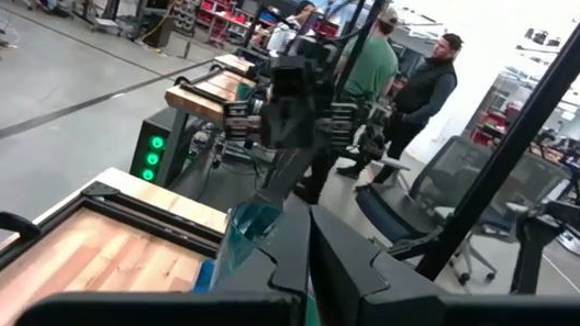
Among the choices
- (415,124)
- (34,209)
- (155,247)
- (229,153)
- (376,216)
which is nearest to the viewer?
(155,247)

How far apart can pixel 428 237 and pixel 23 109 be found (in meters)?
3.047

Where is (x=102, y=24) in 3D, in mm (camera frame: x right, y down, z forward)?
(-2812, -2077, 5214)

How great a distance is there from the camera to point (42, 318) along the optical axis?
3.4cm

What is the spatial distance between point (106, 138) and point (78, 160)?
0.427 metres

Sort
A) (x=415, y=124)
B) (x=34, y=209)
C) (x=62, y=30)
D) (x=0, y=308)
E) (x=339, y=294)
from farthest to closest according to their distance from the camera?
(x=62, y=30)
(x=415, y=124)
(x=34, y=209)
(x=0, y=308)
(x=339, y=294)

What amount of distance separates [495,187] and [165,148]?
5.752ft

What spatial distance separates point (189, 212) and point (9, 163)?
1850mm

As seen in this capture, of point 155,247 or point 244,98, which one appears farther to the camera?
point 244,98

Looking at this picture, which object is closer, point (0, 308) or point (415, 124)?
point (0, 308)

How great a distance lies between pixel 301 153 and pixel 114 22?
594.4cm

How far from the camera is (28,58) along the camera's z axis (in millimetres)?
3472

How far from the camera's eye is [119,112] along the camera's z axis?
10.600 feet

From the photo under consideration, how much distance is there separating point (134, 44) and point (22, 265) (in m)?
5.594

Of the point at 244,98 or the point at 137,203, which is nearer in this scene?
the point at 137,203

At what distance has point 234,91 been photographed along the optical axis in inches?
81.93

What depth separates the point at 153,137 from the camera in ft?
7.004

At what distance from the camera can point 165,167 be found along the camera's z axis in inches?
81.23

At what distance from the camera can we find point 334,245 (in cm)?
7.7

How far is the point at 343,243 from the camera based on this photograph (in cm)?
7.8

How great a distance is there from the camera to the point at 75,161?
230.9 centimetres

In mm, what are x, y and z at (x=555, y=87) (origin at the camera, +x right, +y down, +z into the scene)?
(441, -126, 596)

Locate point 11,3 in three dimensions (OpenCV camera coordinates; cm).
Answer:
(-387.5, -221.6, 478.2)
